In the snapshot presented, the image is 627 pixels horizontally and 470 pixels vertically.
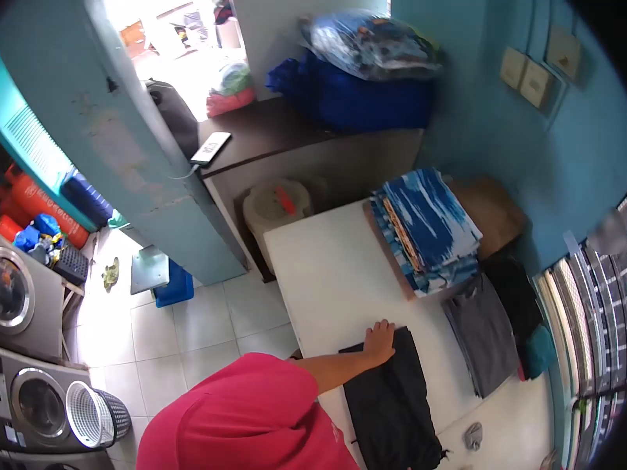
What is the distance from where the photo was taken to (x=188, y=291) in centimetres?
136.0

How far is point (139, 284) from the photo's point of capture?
1.091 metres

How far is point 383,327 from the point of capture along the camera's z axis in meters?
0.553

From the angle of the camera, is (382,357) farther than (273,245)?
No

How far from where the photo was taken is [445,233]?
20.75 inches

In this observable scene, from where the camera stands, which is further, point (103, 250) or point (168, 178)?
point (103, 250)

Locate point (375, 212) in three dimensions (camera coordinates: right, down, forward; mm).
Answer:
(184, -67, 693)

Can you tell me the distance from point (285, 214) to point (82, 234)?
204.6cm

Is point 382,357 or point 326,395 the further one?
point 326,395

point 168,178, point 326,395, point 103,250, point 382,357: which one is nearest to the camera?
point 382,357

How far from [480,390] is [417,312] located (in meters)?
0.319

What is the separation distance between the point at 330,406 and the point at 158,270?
1144mm

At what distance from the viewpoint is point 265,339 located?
4.332ft

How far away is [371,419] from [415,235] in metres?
0.481

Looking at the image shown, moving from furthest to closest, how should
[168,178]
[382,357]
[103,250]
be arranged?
[103,250], [168,178], [382,357]

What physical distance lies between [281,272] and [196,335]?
971mm

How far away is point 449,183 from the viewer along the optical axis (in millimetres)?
891

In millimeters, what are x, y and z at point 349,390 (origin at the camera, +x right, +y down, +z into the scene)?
(102, 400, 529)

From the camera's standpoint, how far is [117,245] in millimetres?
1624

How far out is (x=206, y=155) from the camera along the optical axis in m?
0.658

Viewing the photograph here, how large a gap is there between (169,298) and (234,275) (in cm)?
47.6

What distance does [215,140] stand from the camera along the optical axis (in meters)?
0.692

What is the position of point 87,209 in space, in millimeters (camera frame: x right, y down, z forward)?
(-1928, -255, 1384)
